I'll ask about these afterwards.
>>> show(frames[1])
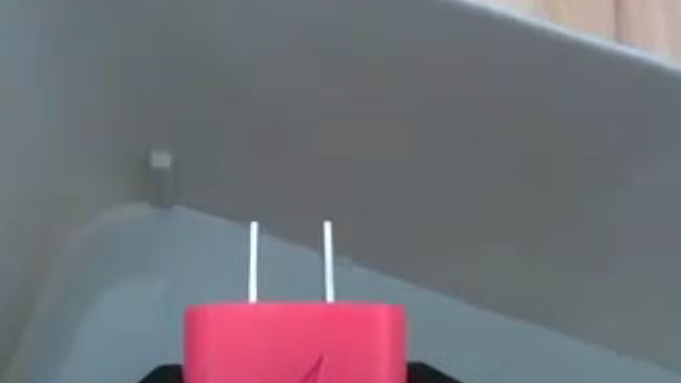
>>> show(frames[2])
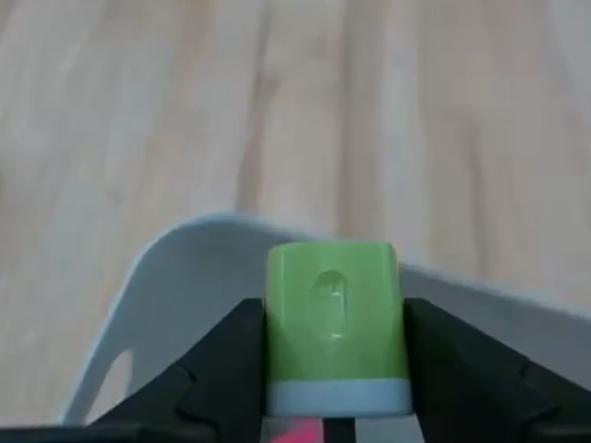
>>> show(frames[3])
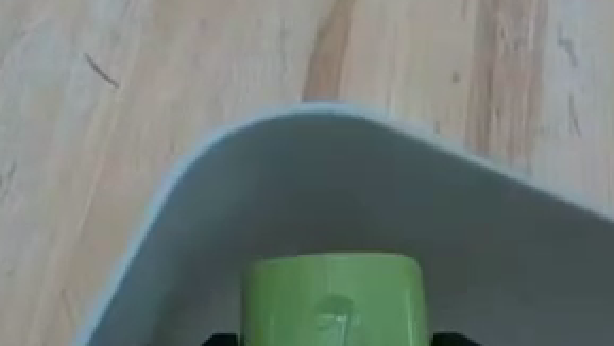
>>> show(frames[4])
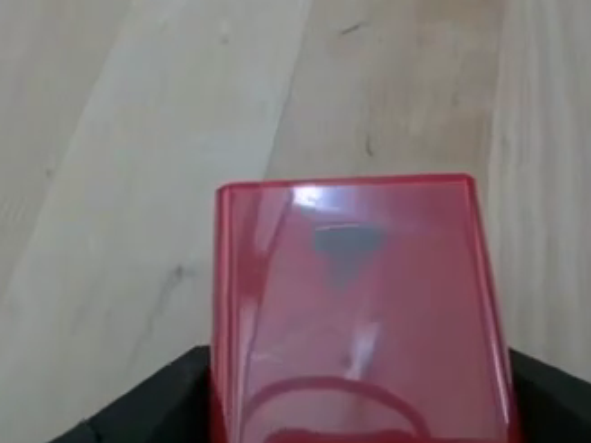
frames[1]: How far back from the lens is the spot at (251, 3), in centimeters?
10.1 centimetres.
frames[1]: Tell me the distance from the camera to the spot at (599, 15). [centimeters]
22.6 centimetres.
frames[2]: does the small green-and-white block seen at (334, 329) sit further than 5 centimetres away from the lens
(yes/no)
Yes.
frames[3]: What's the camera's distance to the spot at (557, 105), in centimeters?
21.3 centimetres.
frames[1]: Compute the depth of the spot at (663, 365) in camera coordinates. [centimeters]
17.1 centimetres.
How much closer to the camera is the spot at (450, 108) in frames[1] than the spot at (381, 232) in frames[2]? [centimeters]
12.8 centimetres.
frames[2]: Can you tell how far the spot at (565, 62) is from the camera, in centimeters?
32.1 centimetres.
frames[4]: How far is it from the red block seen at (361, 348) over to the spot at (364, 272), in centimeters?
1.3 centimetres.
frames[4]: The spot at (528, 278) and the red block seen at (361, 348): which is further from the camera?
The spot at (528, 278).
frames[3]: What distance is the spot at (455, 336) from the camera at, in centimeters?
10.2 centimetres.
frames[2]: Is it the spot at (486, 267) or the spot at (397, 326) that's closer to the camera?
The spot at (397, 326).
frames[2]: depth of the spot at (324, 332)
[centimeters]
9.0 centimetres.
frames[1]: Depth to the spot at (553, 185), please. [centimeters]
12.3 centimetres.
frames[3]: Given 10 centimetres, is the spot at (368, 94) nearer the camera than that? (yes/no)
No.
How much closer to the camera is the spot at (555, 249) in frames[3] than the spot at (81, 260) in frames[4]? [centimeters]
2.1 centimetres.
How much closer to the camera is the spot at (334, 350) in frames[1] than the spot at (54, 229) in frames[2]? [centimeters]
12.5 centimetres.
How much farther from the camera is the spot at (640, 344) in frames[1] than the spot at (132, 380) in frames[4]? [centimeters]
5.0 centimetres.
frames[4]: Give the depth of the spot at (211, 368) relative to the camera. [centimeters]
8.9 centimetres.
